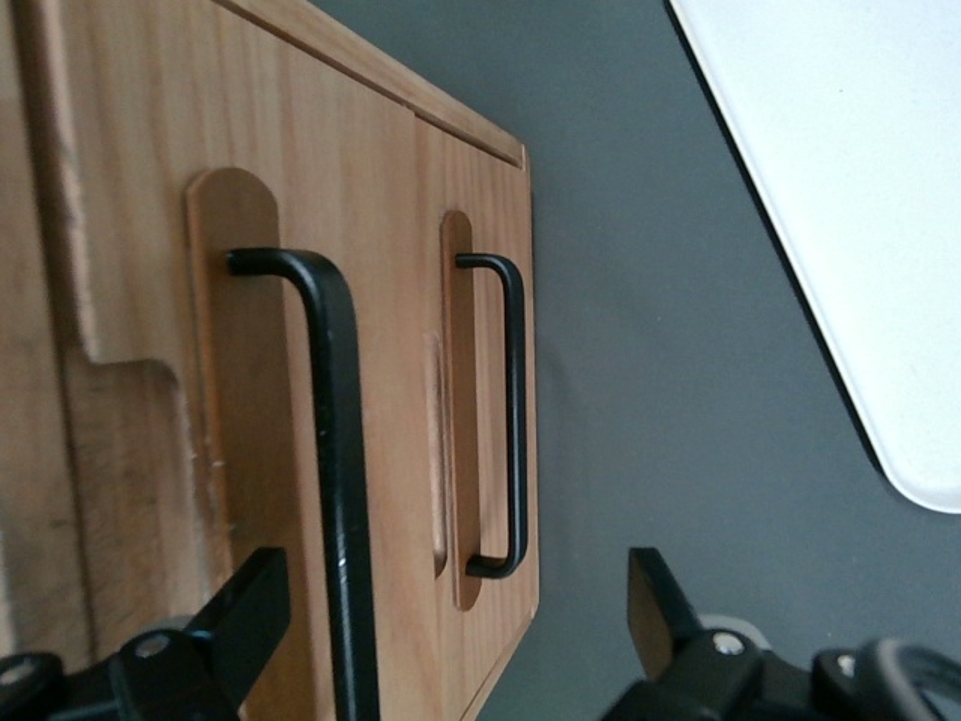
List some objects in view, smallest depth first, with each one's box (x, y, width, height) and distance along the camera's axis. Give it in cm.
1. wooden cabinet: [0, 0, 538, 719], 13.8 cm
2. white board: [671, 0, 290, 514], 32.6 cm

